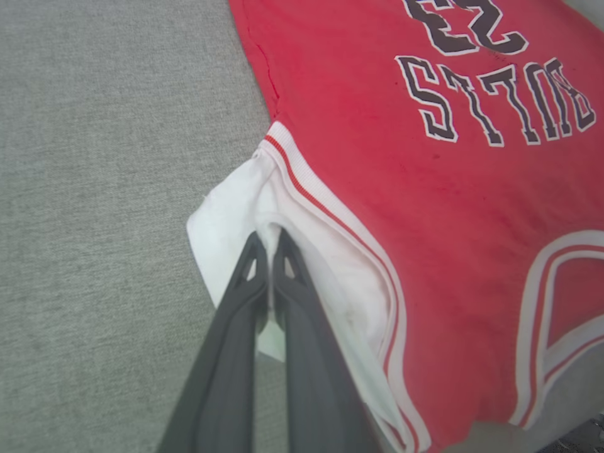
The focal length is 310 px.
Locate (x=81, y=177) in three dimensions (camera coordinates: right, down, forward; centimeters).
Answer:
(-10.8, -2.4, 14.3)

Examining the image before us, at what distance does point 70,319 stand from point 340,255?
4.86 inches

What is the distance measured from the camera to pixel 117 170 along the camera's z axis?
0.485ft

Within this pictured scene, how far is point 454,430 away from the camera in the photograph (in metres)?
0.145

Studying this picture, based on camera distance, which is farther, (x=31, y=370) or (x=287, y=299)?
(x=31, y=370)

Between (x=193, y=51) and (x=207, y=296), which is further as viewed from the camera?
(x=193, y=51)

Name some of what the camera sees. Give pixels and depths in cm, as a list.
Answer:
- bunched white sleeve (223,219): 14.6 cm

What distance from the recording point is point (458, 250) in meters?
0.171

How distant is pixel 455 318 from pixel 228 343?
13.5 cm

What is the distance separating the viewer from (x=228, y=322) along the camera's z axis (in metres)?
0.069

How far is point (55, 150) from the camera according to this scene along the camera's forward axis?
0.474 ft

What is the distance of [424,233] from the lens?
0.557 feet

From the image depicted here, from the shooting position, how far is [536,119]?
0.217 m

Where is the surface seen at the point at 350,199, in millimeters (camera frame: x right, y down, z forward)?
(25, -14, 166)

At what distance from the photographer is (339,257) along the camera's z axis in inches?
6.05

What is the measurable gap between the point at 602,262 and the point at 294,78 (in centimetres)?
22.1

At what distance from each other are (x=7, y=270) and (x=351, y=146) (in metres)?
0.176

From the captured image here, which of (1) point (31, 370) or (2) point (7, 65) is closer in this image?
(1) point (31, 370)
